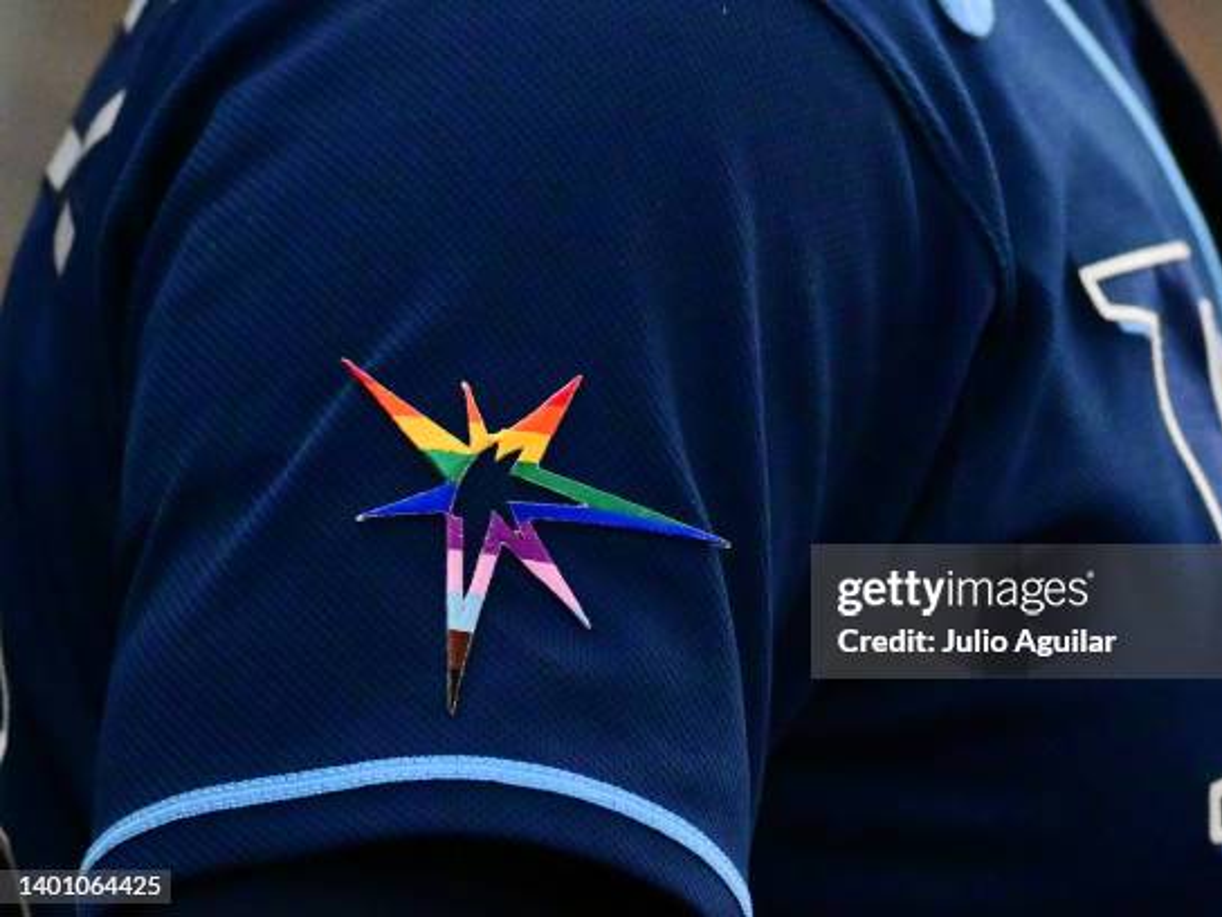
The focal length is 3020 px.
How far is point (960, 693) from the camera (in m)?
0.91
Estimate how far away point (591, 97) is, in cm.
78.3
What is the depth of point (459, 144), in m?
0.77
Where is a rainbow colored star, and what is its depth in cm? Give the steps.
Position in the image: (520, 513)
Endpoints: (344, 365), (587, 621)
Apparent size = √((587 − 344)² + (621 − 365)²) = 353 px
True size ≈ 8.8 cm
Distance from the camera = focal length × true size / apparent size = 3020 × 8.8 / 353 = 75.3 cm
